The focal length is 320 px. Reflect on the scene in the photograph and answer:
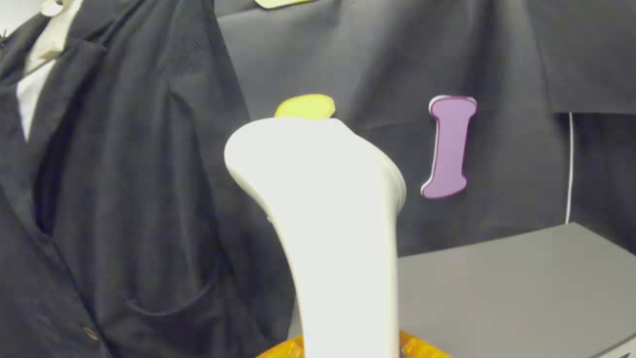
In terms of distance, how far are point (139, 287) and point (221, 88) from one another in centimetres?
23.9

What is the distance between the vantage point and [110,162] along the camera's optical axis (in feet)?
0.84

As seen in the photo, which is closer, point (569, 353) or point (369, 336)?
point (369, 336)

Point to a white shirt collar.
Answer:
[47, 48]

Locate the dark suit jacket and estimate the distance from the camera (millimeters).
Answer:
(115, 244), 260 millimeters

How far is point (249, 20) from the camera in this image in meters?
0.68

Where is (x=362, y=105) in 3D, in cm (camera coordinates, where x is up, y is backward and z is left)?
(20.2, -72.5, -10.2)

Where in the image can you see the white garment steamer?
[335,263]

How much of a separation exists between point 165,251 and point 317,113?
52.7cm

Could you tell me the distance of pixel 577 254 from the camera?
359mm

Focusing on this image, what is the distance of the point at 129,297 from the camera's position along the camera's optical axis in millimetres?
260

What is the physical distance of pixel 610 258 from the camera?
0.32 metres

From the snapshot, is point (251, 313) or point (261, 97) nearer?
point (251, 313)

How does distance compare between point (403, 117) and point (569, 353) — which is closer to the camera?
point (569, 353)

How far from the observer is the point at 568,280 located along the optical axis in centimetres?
30.9

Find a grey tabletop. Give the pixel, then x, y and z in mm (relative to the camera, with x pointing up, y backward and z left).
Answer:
(534, 292), at (-163, -308, -276)

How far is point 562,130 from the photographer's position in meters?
0.67

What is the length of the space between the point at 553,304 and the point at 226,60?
1.647 ft

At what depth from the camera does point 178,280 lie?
0.27 meters

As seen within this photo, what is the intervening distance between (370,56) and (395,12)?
0.16 m

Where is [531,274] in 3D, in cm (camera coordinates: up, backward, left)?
(-15.0, -35.1, -30.1)
